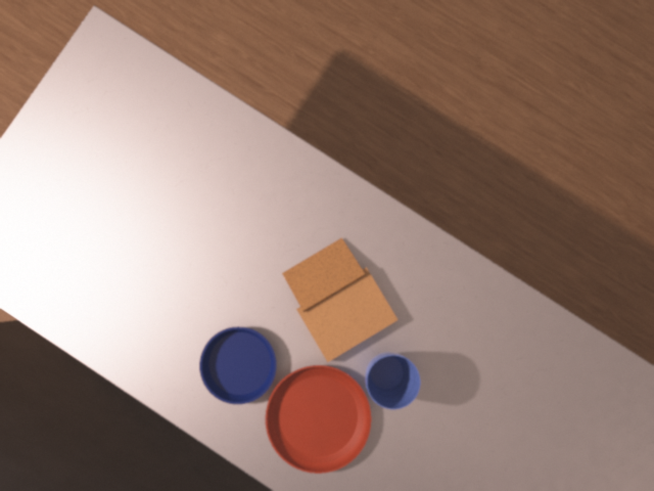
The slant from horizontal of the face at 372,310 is 0°.
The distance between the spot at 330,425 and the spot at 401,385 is 13.7 cm.
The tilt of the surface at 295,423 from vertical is 90°.
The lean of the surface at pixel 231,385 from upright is 90°.
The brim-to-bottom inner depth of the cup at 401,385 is 9.6 cm.
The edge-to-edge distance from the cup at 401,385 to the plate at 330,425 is 1.5 cm.
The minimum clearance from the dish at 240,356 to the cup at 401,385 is 14.8 cm.
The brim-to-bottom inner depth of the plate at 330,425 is 2.0 cm.
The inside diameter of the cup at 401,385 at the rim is 8.0 cm.
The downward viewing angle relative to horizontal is 86°.
